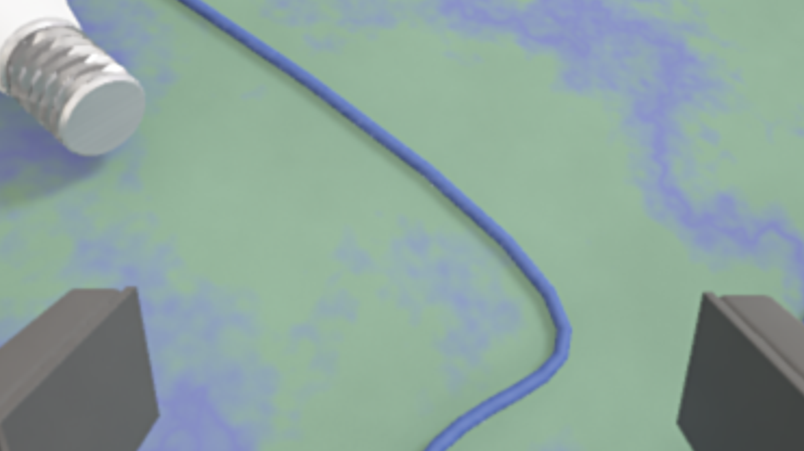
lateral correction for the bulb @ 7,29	left
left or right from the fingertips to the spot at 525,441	right
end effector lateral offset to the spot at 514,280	2.9 cm right
